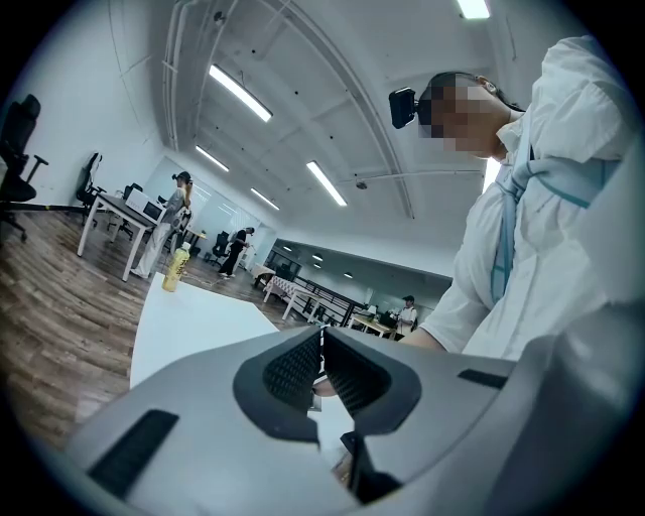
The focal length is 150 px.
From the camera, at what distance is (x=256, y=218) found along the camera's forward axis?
208.08 inches

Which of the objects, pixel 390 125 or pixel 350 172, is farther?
pixel 350 172

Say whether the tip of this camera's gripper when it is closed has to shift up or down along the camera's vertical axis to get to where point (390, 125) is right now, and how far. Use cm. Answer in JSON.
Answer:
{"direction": "up", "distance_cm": 199.4}

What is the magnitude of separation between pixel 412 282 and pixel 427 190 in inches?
110.71

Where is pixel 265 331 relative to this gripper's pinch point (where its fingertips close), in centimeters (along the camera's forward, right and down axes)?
(55.3, -27.8, 31.0)

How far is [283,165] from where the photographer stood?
3.837m

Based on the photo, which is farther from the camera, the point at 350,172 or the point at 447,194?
the point at 350,172

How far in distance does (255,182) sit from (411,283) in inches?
249.40

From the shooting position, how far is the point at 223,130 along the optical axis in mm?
3090

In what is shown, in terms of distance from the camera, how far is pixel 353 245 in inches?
162.57

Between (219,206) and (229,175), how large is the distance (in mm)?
1121

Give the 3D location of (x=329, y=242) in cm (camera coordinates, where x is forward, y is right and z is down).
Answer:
(462.9, 21.6, -40.0)

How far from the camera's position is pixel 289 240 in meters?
5.644

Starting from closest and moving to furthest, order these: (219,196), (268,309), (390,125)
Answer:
(390,125) → (268,309) → (219,196)

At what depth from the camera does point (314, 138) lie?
265.4cm

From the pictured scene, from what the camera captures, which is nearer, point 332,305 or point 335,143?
point 335,143

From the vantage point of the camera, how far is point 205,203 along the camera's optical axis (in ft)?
13.345

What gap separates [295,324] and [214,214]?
429.0 centimetres

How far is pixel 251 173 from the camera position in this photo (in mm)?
4656

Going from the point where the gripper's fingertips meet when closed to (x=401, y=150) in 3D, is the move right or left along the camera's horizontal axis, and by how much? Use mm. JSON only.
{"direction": "right", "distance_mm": 1303}

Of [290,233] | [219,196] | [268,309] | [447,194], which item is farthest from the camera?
[290,233]

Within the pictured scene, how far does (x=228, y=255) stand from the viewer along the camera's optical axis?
168.86 inches

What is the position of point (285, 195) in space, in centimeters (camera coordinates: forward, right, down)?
(524.1, -131.4, -219.7)

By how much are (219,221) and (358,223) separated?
4462 millimetres

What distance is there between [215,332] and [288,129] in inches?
145.34

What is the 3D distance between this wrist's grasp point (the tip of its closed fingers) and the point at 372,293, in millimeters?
4949

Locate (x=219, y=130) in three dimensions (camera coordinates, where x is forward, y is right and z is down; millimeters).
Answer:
(3104, -2916, -3555)
